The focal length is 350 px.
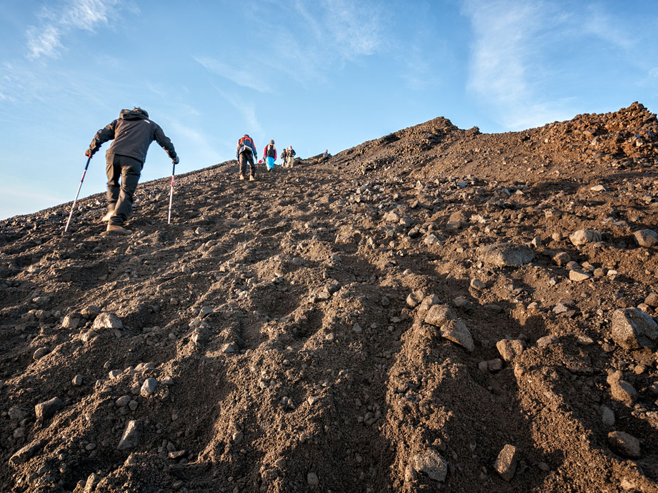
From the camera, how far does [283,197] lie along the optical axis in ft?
31.6

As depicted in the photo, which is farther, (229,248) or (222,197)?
(222,197)

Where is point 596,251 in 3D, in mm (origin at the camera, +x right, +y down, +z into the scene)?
(3162, 59, 4235)

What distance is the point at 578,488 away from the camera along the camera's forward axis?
2120 millimetres

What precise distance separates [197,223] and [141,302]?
370 cm

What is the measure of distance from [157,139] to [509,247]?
7996mm

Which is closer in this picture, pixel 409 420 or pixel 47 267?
pixel 409 420

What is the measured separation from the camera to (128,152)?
24.9ft

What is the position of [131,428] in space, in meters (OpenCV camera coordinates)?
(-1.48, 1.36, 2.62)

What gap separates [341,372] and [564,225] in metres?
3.86

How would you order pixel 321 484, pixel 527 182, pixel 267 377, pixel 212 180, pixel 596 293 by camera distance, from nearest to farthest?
1. pixel 321 484
2. pixel 267 377
3. pixel 596 293
4. pixel 527 182
5. pixel 212 180

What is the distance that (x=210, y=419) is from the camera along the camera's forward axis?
8.98 feet

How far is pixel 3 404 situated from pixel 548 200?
7190 mm

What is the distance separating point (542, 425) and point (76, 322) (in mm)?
4583

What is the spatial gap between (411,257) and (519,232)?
1551 mm

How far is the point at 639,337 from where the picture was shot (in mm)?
2941

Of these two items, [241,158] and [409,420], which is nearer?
[409,420]

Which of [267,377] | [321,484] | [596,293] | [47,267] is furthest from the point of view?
[47,267]

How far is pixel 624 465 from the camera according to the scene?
7.03 feet

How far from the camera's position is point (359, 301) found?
150 inches

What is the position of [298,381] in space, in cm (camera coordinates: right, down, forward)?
(-26, 112, 292)

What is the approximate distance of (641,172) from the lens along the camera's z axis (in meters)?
7.25

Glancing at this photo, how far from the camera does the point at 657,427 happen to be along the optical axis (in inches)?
92.6
